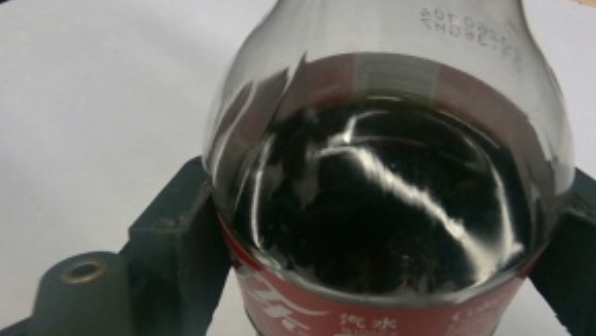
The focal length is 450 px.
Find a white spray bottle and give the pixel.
I don't see the white spray bottle anywhere in the frame.

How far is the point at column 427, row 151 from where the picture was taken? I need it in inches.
The estimated depth of the point at column 427, row 151 from the camera is 2.5 inches.

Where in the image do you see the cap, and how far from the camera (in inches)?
I can't see the cap here.

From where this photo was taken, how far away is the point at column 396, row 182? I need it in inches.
The depth of the point at column 396, row 182 is 2.5 inches.

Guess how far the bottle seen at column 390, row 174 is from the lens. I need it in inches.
The range from the camera to the bottle seen at column 390, row 174 is 2.5 inches.

